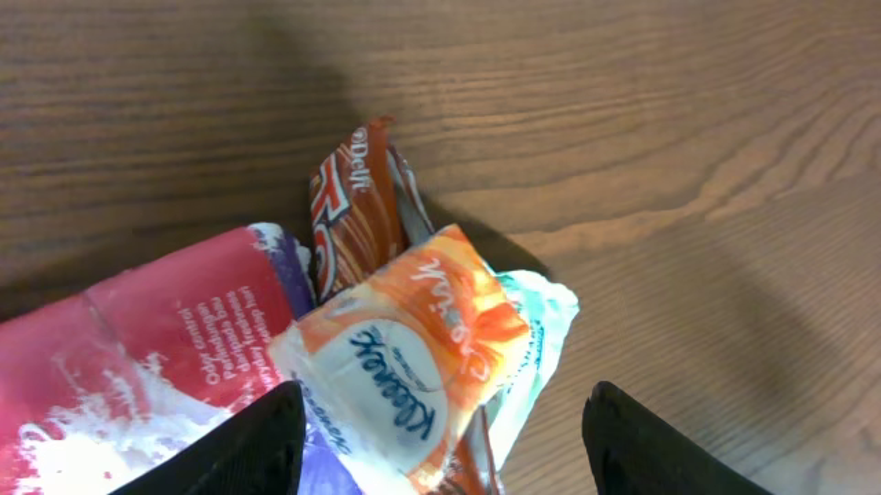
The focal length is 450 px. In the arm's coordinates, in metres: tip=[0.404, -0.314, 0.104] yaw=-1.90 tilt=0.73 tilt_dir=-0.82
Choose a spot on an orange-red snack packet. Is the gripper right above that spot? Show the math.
Orange-red snack packet: at (402, 355)
Where the gripper would land: (416, 396)
Offset right in the image: about -0.002 m
Offset up in the image: about 0.010 m
Image right, in the arm's axes = (cos(yaw), sin(yaw)) = (cos(-1.90), sin(-1.90)) = (-0.323, -0.946)
Image up, in the arm's axes = (-sin(yaw), cos(yaw)) = (0.946, -0.323)
Move = offset right * image right + offset up * image up = -0.002 * (-0.323, -0.946) + 0.010 * (0.946, -0.323) = (0.010, -0.001) m
Target = tip + move = (0.404, -0.314) + (0.010, -0.001) = (0.414, -0.315) m
Length of the move = sqrt(0.010^2 + (-0.001)^2) = 0.010 m
Lined up (within 0.02 m)? 0.010 < 0.02, so yes
